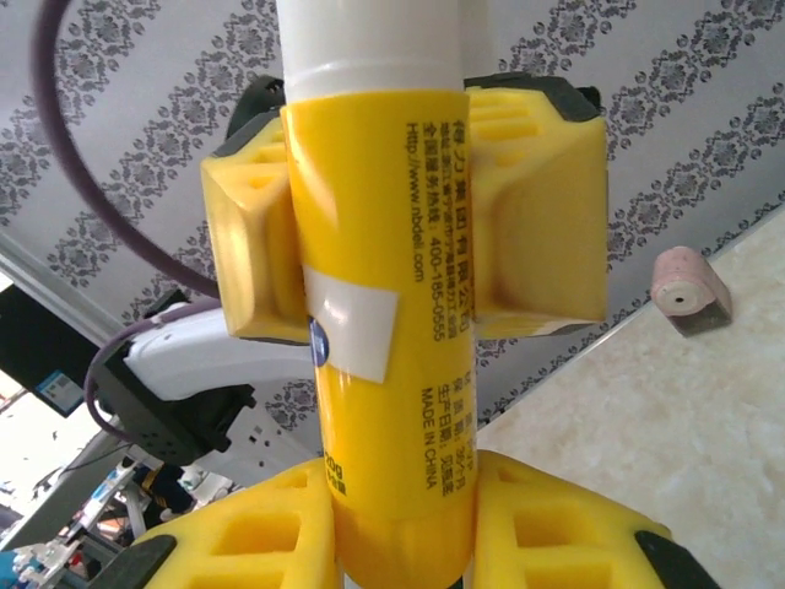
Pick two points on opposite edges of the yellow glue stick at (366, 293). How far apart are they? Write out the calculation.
Actual span: about 2.3 cm
Opposite edges: (307, 296), (471, 290)
Apparent span = sqrt((471 - 307)^2 + (296 - 290)^2) = 164 px
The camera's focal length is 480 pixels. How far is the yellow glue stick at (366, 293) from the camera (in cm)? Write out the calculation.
Depth = focal length * actual span / apparent span = 480 * 2.3 / 164 = 6.7 cm
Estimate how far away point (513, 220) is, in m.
0.066
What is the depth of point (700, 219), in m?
0.685
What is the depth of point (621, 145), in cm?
64.8
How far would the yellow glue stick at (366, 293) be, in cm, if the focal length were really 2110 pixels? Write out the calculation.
Depth = focal length * actual span / apparent span = 2110 * 2.3 / 164 = 29.6 cm
